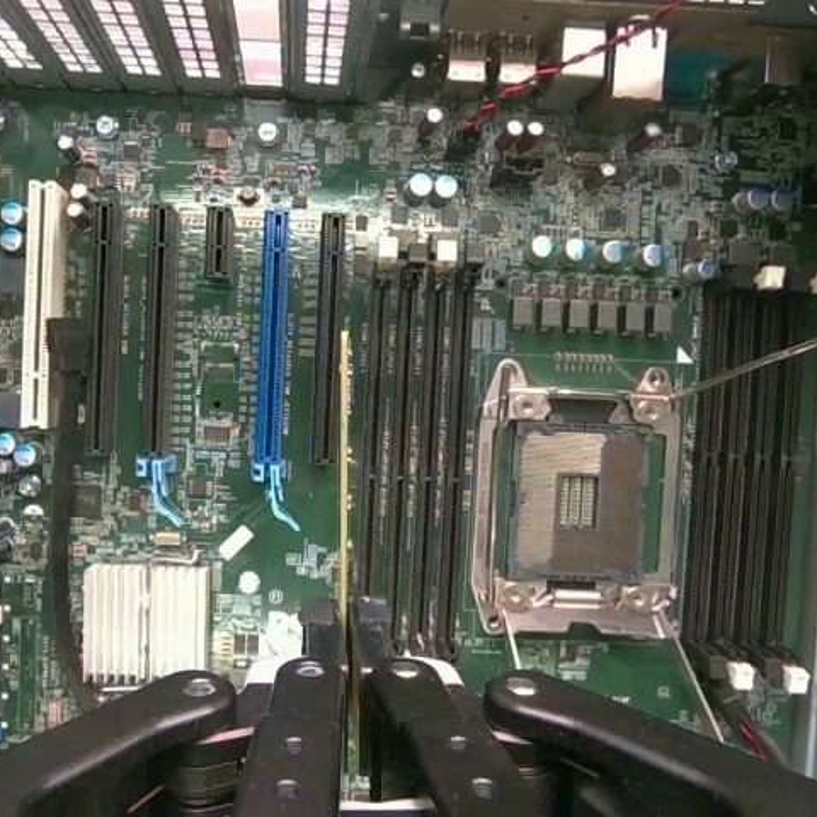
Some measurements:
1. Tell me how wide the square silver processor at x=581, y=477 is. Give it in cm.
4.9
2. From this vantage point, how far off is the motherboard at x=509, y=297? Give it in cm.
24.8
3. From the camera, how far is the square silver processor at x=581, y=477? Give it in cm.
24.9
